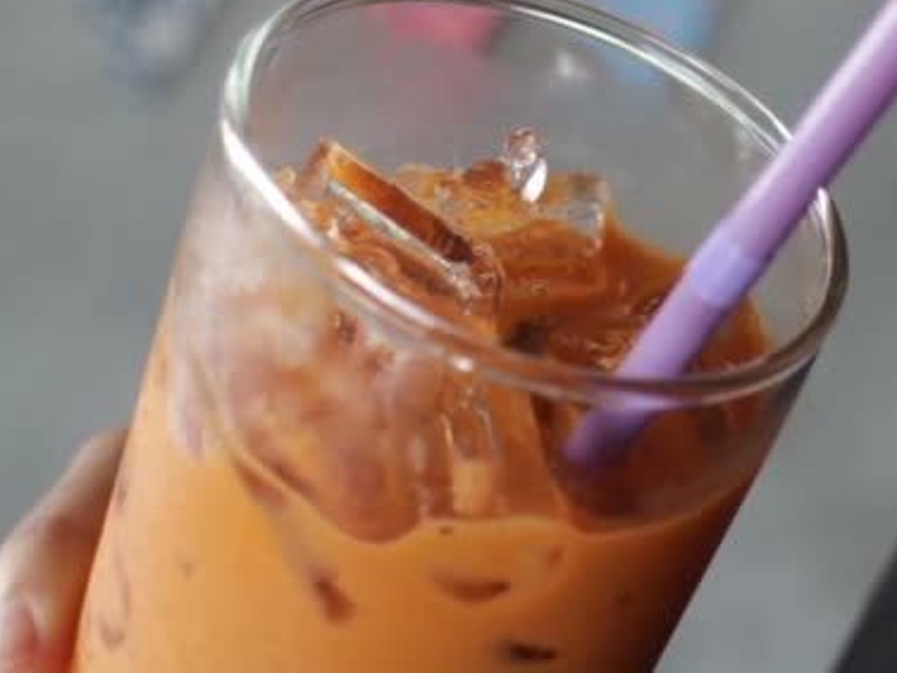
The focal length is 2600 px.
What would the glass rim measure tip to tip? 0.080 m
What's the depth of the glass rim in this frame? 0.301 m
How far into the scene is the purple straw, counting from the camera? 0.307 m
